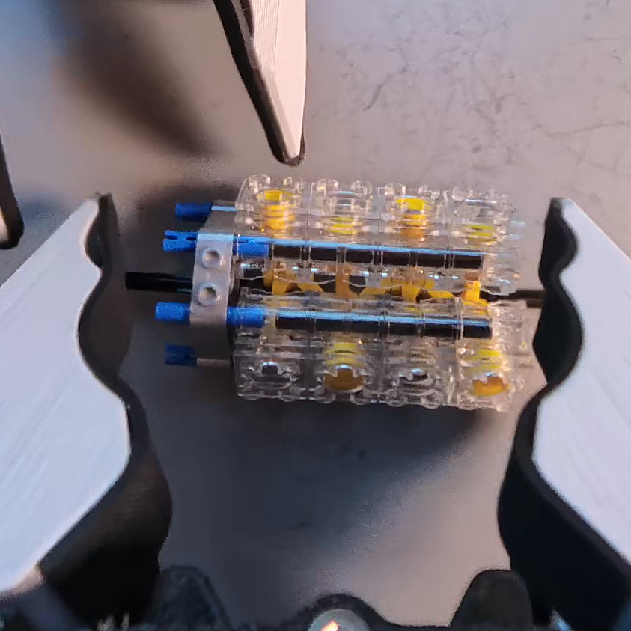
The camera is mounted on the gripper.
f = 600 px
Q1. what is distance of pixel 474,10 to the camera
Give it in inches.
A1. About 6.3 inches from the camera.

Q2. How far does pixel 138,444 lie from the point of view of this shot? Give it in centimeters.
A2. Around 7.7 centimeters.

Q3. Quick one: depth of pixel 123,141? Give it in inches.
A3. Roughly 6.4 inches from the viewpoint.

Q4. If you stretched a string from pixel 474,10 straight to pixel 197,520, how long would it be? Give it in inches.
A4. They're about 6.1 inches apart.

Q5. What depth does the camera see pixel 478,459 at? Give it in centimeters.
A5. It's roughly 15.5 centimeters from the lens.

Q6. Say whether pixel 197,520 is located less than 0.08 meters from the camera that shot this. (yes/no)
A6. No.

